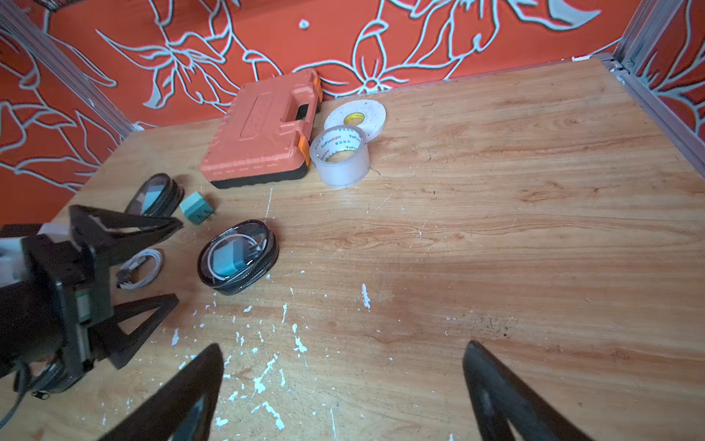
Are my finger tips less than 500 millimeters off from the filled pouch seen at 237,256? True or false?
True.
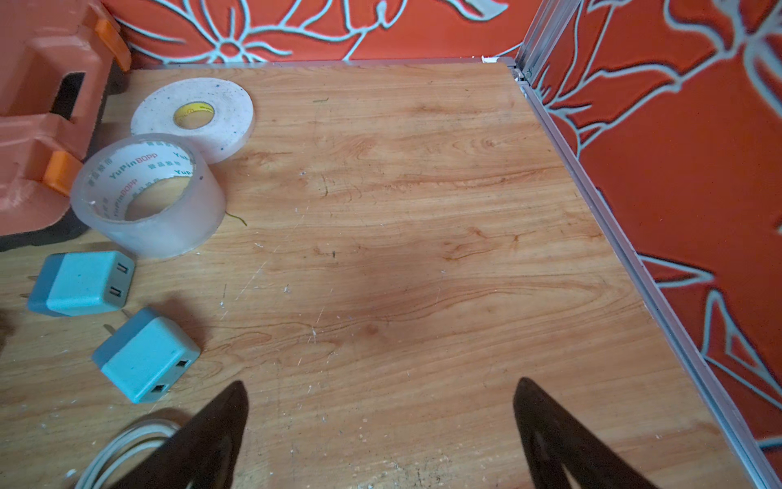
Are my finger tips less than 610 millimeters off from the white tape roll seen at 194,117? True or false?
True.
